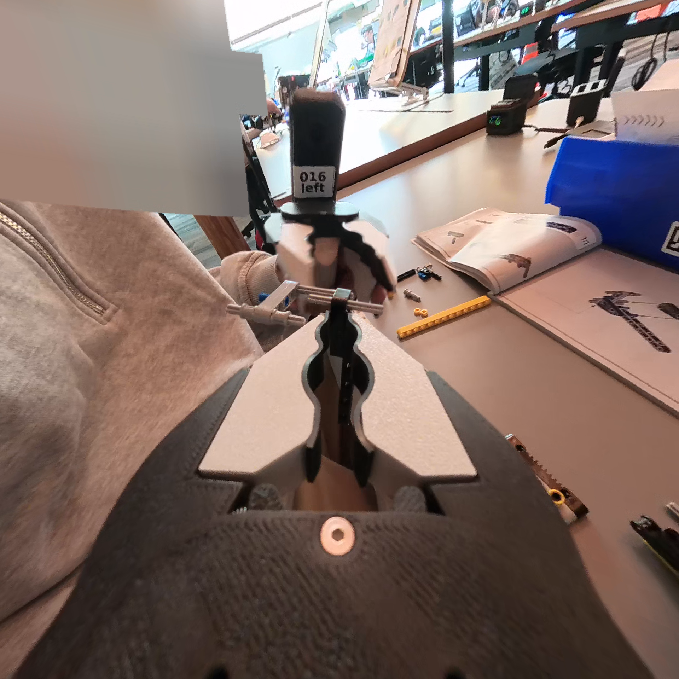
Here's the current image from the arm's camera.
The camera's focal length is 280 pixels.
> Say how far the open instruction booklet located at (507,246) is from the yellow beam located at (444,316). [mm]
About 119 mm
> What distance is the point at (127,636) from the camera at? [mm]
About 40 mm
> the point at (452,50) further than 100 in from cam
No
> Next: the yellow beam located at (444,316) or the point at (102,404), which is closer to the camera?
The point at (102,404)
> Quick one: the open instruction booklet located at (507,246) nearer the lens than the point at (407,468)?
No
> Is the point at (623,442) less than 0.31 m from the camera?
Yes
